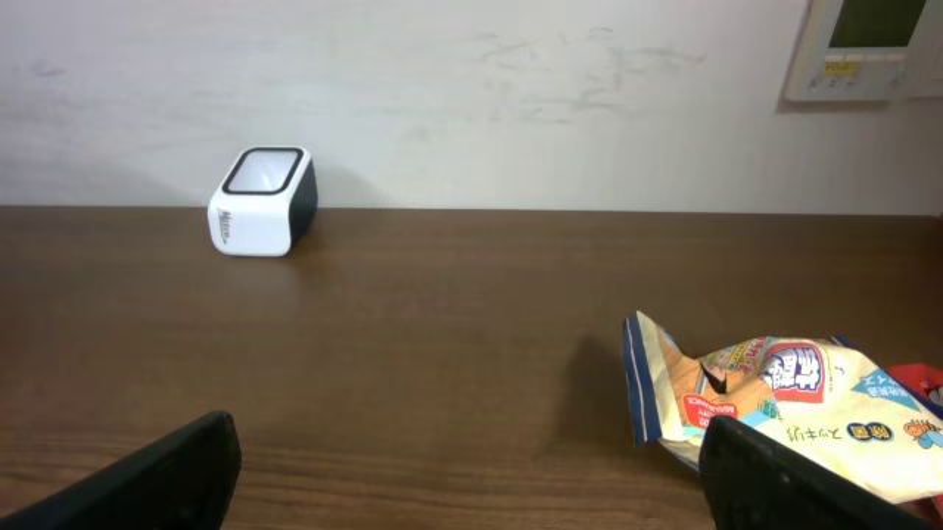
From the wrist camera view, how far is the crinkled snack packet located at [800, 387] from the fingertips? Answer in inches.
10.8 in
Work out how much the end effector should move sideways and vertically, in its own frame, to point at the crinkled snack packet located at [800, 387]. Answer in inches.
right by 7.7 in, down by 4.4 in
